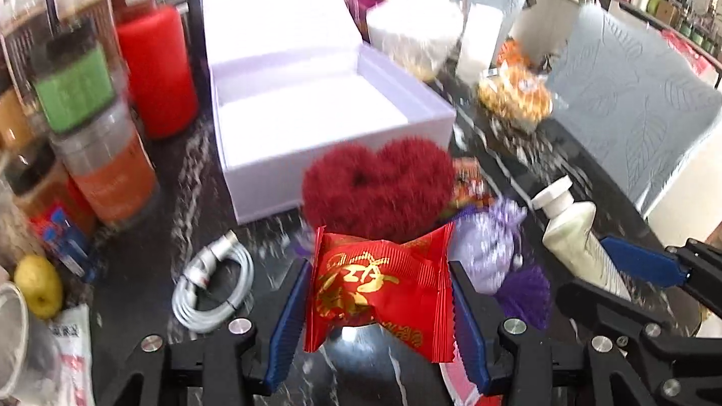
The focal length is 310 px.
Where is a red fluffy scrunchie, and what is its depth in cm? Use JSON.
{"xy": [390, 193], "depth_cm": 18.1}
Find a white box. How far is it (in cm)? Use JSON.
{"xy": [317, 93], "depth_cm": 40.6}
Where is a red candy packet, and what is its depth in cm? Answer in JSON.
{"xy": [362, 282], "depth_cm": 9.4}
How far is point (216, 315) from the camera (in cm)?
18.2
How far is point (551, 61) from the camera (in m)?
1.739
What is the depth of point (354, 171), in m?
0.183
